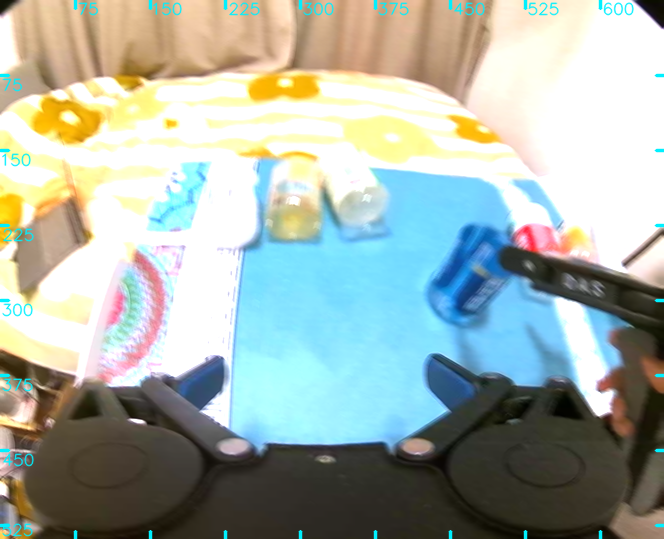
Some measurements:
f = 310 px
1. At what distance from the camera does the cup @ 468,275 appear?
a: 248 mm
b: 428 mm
a
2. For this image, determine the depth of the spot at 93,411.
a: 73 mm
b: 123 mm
a
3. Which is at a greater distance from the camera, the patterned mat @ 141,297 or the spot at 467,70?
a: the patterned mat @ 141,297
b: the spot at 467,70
b
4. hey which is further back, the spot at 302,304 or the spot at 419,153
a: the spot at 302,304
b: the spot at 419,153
b
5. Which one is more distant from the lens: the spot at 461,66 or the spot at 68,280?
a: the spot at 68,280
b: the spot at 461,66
b
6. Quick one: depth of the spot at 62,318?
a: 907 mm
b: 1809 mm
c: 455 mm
c
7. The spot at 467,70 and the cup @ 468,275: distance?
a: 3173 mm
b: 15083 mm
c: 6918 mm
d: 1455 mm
d
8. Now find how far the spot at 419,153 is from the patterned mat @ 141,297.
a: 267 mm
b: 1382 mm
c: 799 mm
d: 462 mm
c
